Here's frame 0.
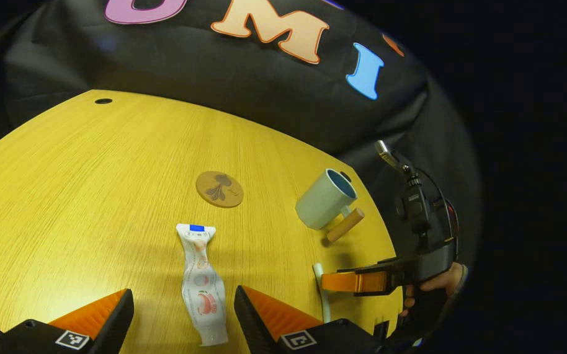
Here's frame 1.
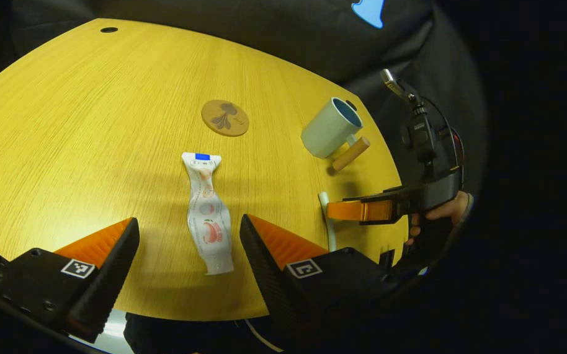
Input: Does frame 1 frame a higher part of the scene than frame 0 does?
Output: no
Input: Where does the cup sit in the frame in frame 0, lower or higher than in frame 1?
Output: lower
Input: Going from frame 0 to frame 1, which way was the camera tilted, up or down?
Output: down
